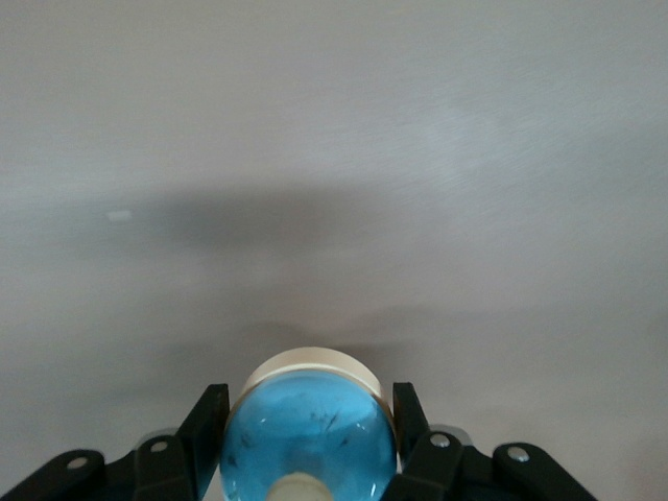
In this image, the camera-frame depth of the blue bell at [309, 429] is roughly 118 millimetres.
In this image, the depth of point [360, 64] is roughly 180 millimetres.
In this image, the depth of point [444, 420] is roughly 205 millimetres.
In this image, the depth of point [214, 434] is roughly 134 millimetres.
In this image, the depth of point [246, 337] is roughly 201 millimetres.
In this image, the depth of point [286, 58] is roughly 181 millimetres.
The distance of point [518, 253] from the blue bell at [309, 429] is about 131 millimetres.
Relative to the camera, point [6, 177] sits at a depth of 191 millimetres.
